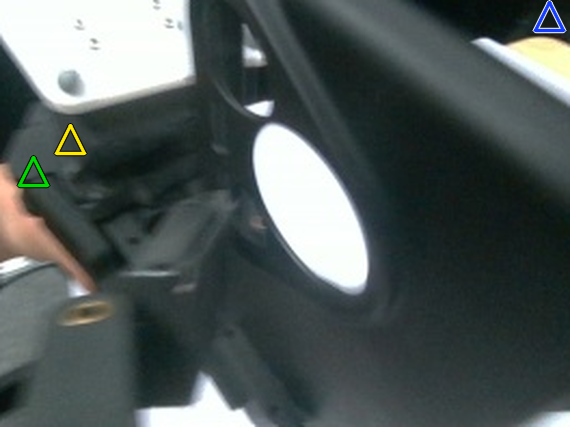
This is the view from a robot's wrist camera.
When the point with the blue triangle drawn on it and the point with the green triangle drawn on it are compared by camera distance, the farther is the point with the blue triangle drawn on it.
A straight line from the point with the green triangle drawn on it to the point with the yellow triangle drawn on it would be 0.02 metres long.
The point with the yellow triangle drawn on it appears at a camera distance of 0.14 metres.
